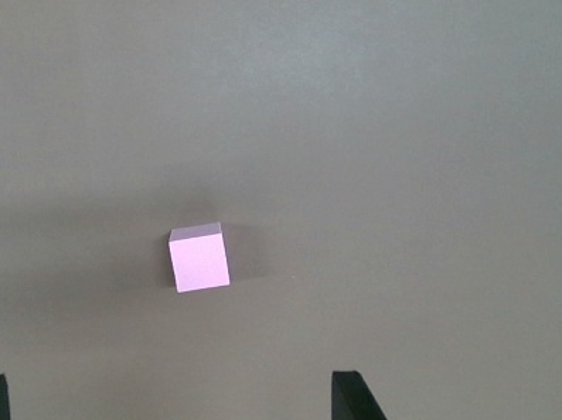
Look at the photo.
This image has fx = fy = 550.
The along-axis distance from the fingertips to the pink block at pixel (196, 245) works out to 44.1 centimetres.
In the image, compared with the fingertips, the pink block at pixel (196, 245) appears higher.
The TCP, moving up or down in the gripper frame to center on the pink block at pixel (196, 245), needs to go 6.1 centimetres down.
